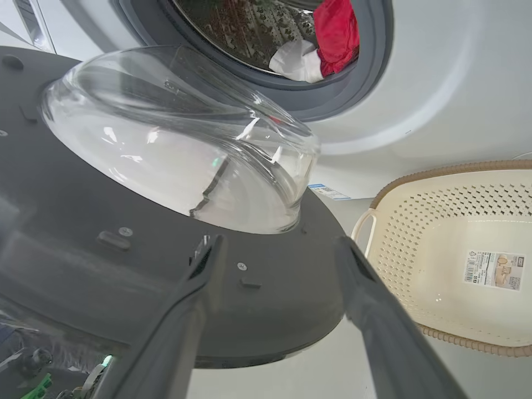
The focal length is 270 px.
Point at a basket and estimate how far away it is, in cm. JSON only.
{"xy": [482, 243], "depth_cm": 43.8}
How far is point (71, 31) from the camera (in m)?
0.381
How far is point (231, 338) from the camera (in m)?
0.156
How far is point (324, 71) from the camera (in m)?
0.416
